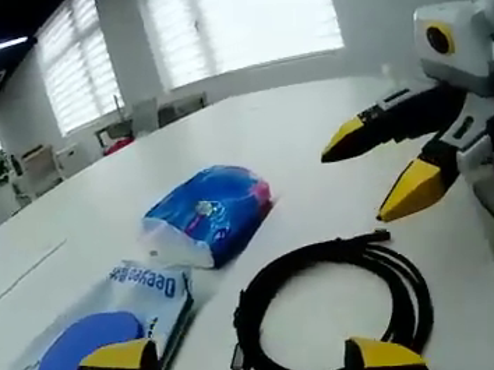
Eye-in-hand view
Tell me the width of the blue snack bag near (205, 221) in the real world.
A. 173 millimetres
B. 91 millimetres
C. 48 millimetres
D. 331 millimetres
B. 91 millimetres

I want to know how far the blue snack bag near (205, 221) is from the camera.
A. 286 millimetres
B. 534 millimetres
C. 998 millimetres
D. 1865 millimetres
A. 286 millimetres

